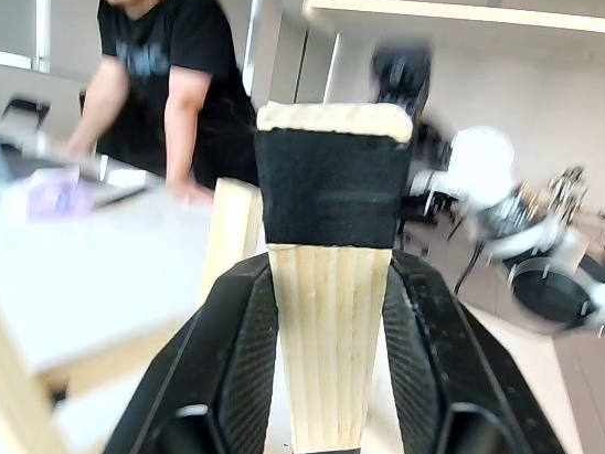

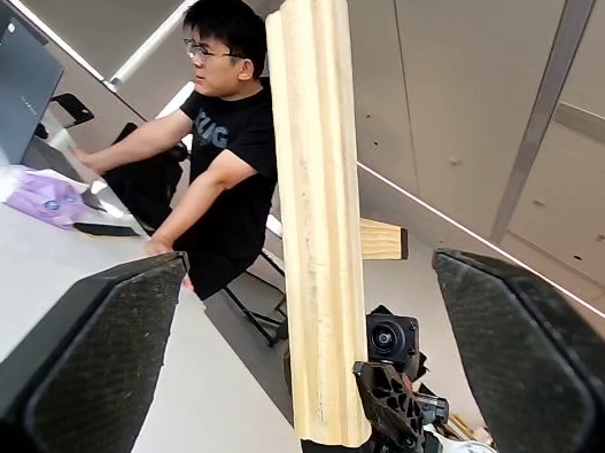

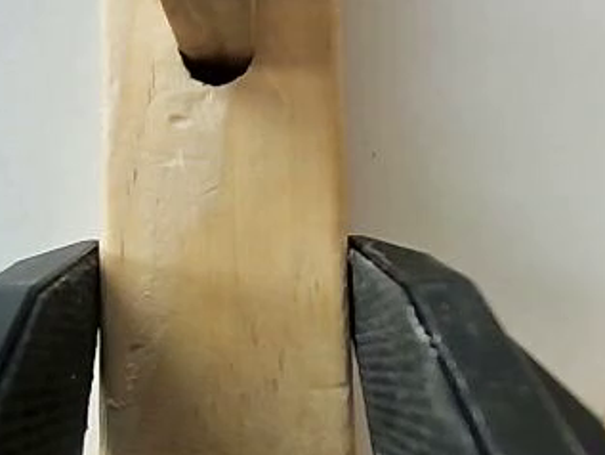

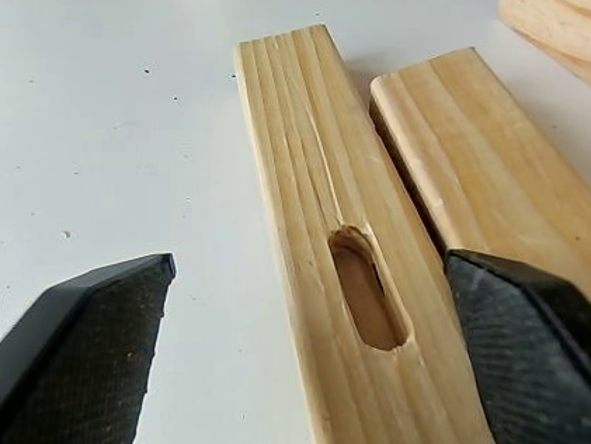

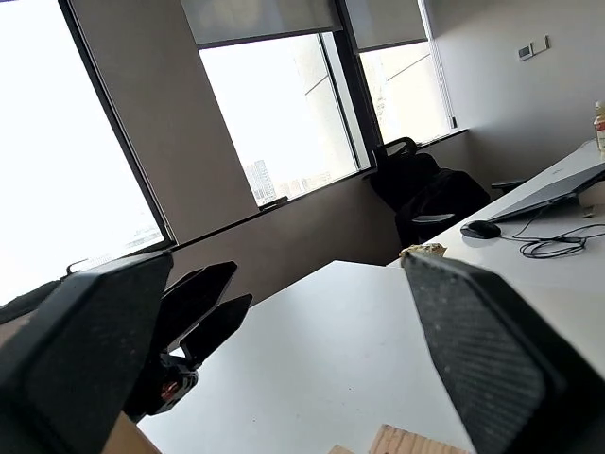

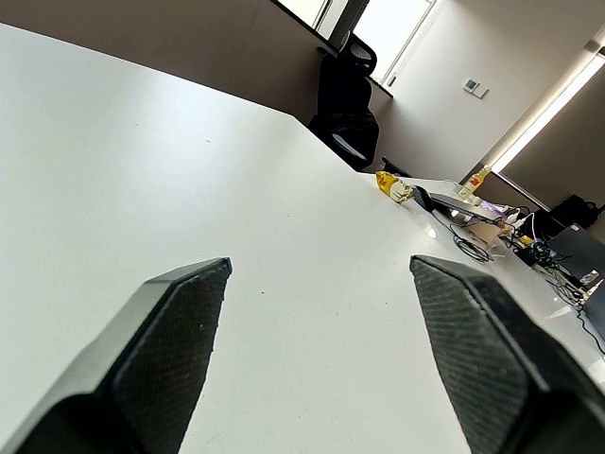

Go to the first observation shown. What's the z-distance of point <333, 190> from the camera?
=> Depth: 0.073 metres.
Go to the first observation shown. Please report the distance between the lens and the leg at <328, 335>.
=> 0.093 metres or so.
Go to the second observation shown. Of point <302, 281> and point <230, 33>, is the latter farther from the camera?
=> yep
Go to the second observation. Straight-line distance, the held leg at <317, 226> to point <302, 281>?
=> It comes to 0.027 metres.
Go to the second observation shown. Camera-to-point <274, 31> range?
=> Roughly 0.167 metres from the viewpoint.
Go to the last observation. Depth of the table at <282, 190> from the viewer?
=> I'd say 0.388 metres.
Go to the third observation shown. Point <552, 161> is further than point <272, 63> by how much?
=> My estimate is 0.027 metres.
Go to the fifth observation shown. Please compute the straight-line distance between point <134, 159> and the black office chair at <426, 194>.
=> It's about 1.539 metres.
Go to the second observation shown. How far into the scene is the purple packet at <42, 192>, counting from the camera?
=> 0.623 metres from the camera.
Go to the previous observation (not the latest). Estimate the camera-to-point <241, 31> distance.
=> Somewhere near 1.619 metres.
